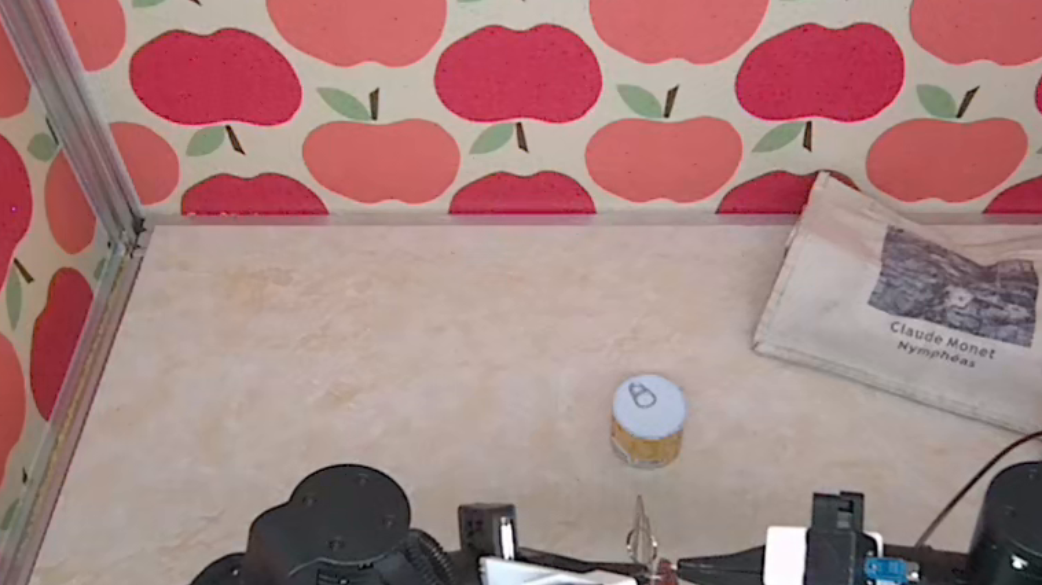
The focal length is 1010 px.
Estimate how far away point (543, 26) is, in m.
1.083
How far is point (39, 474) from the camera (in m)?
1.079
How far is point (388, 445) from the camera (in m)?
1.037
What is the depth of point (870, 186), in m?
1.250
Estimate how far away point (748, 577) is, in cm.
56.1
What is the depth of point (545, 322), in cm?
114.8
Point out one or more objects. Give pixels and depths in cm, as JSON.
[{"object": "small round tin can", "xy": [649, 412], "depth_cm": 99.5}, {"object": "beige canvas tote bag", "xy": [1022, 324], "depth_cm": 101.9}]
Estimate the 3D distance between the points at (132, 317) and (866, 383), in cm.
82.4
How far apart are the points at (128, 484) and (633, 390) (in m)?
0.515
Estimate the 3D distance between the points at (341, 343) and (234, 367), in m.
0.118
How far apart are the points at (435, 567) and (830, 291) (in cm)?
66.7
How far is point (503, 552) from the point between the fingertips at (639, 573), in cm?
10.3
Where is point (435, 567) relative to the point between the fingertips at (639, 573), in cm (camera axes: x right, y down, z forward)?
-11.4, -1.9, -6.2
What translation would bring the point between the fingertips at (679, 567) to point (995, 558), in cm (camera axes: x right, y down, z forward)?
14.0, -3.1, -10.4
